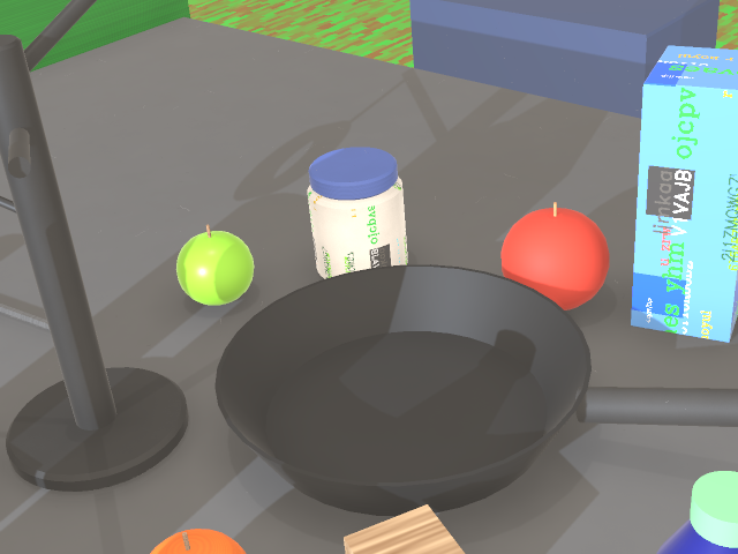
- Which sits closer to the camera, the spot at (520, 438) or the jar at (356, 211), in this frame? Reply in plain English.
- Going with the spot at (520, 438).
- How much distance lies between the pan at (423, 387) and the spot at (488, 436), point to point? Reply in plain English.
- My estimate is 2.7 in.
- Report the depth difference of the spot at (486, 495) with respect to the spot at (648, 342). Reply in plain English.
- That's about -5.0 in.
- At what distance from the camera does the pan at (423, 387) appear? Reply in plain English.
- 28.4 in or so.
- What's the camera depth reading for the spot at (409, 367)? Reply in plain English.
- The spot at (409, 367) sits about 29.2 in away.
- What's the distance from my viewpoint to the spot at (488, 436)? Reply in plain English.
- It's 26.5 in away.
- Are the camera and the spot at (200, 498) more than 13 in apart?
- Yes.
